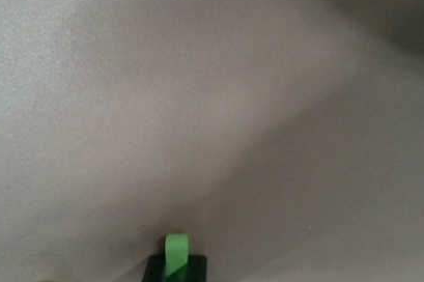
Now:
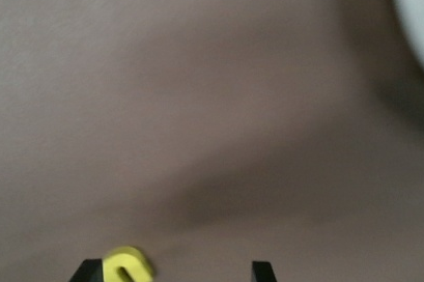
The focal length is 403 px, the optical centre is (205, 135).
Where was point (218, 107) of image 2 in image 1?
[106, 73]
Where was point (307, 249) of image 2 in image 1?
[278, 250]
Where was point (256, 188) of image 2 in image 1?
[188, 178]
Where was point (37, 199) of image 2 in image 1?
out of view
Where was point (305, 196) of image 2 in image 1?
[259, 178]
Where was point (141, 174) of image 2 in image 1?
[24, 186]
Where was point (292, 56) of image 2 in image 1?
out of view
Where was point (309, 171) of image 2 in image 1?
[257, 142]
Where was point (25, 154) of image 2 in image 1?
out of view
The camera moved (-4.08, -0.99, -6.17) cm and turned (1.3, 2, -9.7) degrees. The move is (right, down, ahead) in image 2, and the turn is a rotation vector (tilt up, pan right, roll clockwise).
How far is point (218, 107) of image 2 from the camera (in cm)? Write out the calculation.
Match in image 1: (106, 73)
Lens distortion: small
Without the rotation = (106, 73) rotated by (-1.3, -2, 9.7) degrees = (103, 65)
Parallax in x = 103 − 218 = -115 px
Pixels from centre = 103 − 205 = -102 px
Depth = (focal length × move right − pixels from centre × move ahead) / parallax = (403 × (-4.08) − (-102) × (-6.17)) / (-115) = (-1644.24 − 629.34) / (-115) = -2273.58 / (-115) = 19.8 cm
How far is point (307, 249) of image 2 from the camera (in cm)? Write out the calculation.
Match in image 1: (278, 250)
Lens distortion: small
Without the rotation = (278, 250) rotated by (-1.3, -2, 9.7) degrees = (243, 269)
Parallax in x = 243 − 307 = -64 px
Pixels from centre = 243 − 205 = 38 px
Depth = (focal length × move right − pixels from centre × move ahead) / parallax = (403 × (-4.08) − 38 × (-6.17)) / (-64) = (-1644.24 − (-234.46)) / (-64) = -1409.78 / (-64) = 22.0 cm
